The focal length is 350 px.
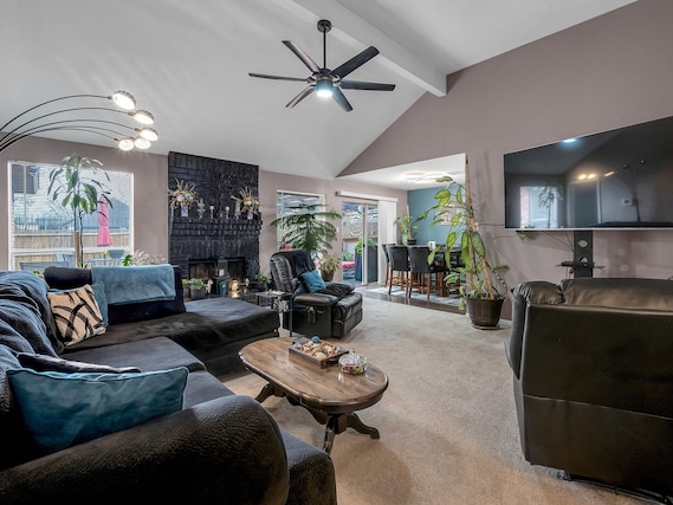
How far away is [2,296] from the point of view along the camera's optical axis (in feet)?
6.08

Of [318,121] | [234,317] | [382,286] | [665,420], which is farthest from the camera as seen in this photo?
[382,286]

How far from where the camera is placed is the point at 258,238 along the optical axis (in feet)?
19.7

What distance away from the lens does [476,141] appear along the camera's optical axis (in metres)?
4.73

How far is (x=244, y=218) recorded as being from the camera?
19.1ft

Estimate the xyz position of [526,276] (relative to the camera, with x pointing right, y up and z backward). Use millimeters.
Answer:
(2425, -300, -4356)

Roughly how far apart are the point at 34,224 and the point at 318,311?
3.54 metres

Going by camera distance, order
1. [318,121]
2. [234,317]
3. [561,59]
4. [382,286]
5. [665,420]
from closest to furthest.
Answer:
[665,420]
[234,317]
[561,59]
[318,121]
[382,286]

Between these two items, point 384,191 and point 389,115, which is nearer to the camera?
point 389,115

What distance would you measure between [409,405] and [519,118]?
378 centimetres

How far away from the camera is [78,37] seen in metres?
3.10

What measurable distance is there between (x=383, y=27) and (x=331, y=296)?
9.93 feet

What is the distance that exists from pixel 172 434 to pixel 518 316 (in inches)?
57.8

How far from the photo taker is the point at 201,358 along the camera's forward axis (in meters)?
2.70

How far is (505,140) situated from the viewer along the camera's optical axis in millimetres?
4432

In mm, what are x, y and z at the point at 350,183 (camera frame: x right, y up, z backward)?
(308, 1464, -7401)

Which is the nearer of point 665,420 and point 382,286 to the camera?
point 665,420

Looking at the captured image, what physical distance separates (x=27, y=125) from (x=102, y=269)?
88.9 inches

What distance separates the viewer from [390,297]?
6.38 m

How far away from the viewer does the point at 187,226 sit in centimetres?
516

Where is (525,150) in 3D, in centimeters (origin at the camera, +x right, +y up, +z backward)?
(218, 117, -394)

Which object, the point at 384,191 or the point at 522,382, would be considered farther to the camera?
the point at 384,191

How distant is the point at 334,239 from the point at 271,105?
2960 mm
